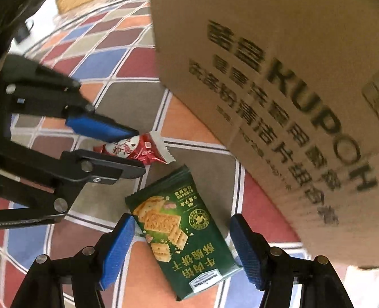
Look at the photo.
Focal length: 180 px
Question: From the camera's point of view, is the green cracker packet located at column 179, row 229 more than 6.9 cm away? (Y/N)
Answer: Y

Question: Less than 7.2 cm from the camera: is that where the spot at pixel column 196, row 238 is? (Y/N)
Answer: N

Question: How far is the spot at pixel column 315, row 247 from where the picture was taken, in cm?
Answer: 9.9 cm

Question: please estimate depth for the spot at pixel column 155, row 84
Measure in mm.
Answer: 189 mm

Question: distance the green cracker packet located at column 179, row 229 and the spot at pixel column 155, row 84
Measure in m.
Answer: 0.155 m

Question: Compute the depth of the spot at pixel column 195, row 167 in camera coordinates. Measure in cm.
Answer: 14.8 cm

